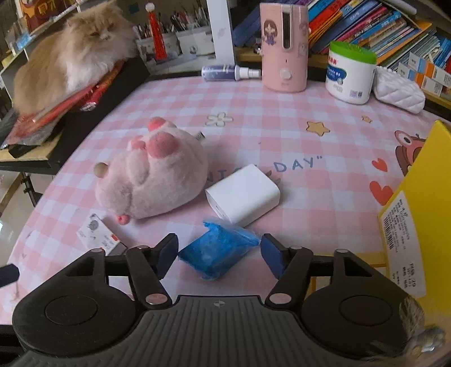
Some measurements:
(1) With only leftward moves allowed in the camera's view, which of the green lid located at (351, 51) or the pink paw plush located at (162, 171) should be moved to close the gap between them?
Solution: the green lid
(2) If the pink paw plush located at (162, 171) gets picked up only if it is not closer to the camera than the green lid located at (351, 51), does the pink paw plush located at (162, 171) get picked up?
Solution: no
